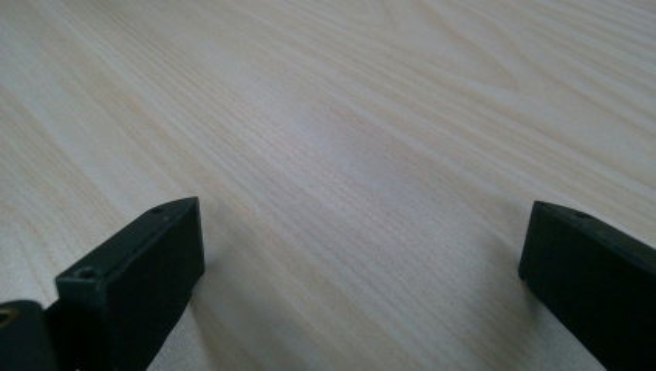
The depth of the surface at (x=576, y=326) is 7.0 cm.
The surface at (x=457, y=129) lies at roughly 12.1 cm from the camera.
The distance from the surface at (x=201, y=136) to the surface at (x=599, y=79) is 15.5 cm.
